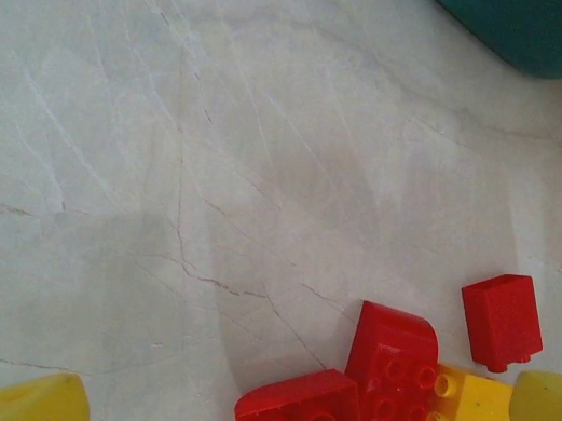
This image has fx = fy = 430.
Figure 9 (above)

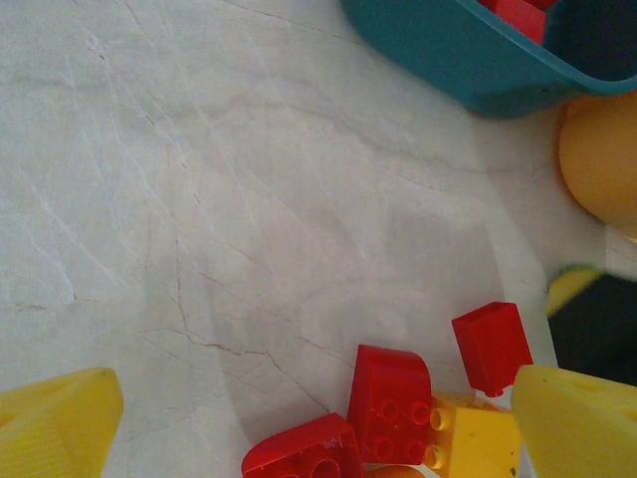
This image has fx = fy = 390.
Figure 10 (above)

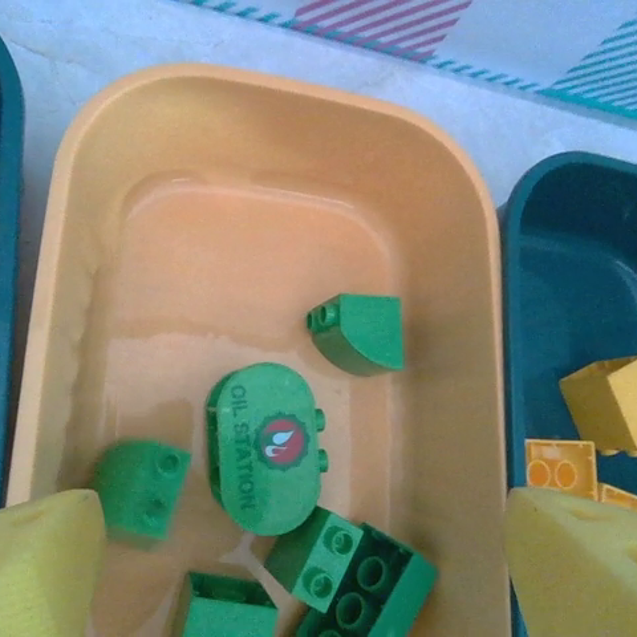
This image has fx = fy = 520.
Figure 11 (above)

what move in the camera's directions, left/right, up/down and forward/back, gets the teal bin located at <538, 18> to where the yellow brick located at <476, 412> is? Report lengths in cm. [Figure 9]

left 2.9, down 16.4, back 0.6

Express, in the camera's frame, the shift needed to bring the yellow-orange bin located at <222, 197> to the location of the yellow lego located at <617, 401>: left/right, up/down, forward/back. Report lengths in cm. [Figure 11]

right 18.7, down 9.5, forward 0.6

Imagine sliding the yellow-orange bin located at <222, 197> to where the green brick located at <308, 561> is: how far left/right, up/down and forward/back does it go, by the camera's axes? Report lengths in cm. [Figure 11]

right 3.9, down 14.1, back 5.6

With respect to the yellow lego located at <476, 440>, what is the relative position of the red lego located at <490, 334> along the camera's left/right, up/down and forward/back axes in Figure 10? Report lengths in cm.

right 1.9, up 4.0, forward 2.8

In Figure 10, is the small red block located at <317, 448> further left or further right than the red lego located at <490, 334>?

left

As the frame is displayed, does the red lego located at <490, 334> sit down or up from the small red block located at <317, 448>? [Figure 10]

up

